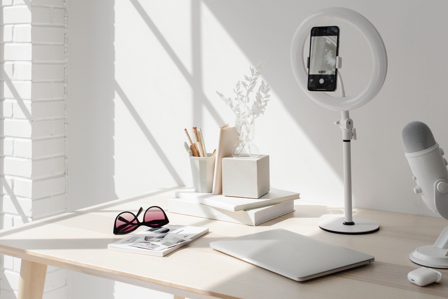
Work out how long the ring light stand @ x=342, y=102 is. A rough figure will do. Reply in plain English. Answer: 0.5 m or so.
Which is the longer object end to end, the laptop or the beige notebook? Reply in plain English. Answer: I think the laptop.
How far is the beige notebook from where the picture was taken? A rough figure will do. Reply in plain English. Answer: 1.5 m from the camera.
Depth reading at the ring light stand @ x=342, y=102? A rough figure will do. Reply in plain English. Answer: 1.3 m.
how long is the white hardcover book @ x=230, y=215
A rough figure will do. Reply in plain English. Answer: around 0.3 m
